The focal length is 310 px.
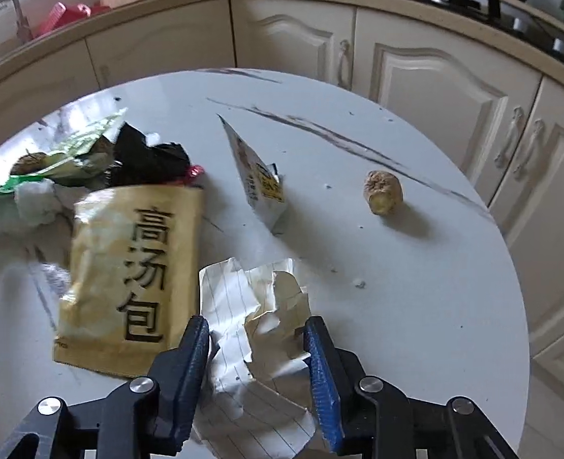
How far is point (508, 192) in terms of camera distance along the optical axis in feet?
1.823

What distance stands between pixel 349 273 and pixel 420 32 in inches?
23.25

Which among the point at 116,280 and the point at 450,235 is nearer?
the point at 116,280

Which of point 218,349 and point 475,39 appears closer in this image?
point 218,349

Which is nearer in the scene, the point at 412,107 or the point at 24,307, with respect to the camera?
the point at 24,307

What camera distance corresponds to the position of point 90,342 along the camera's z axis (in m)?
0.118

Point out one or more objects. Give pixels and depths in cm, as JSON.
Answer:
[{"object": "round marble-look table", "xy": [434, 326], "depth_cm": 13.2}, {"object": "glossy yellow packet", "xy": [134, 276], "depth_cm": 13.3}]

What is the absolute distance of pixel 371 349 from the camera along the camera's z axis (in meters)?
0.127

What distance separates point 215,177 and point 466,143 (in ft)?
1.953

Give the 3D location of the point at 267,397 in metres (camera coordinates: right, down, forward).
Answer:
(-0.004, 0.049, 0.083)

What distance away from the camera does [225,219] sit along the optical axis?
0.594 ft

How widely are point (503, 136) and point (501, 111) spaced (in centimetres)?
5.3

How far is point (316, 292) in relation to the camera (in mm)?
148

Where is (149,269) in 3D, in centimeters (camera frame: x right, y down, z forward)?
(-6.1, 1.8, 13.6)

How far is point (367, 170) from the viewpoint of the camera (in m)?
0.213

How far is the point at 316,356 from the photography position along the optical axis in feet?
0.300

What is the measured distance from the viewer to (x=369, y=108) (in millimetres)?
280

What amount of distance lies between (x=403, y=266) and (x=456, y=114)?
22.20 inches
